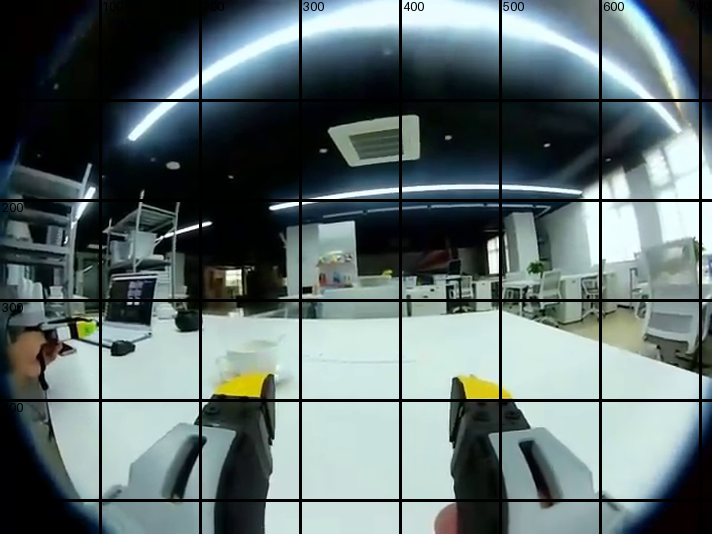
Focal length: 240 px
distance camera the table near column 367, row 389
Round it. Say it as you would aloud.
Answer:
thirty-six centimetres
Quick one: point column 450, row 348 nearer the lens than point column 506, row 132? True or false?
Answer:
true
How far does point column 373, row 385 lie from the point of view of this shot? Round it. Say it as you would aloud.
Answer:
thirty-eight centimetres
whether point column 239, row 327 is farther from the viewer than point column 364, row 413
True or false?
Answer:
true
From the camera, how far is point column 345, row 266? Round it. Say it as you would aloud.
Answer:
four hundred twenty-five centimetres
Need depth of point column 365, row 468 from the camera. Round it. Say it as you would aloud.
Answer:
seventeen centimetres
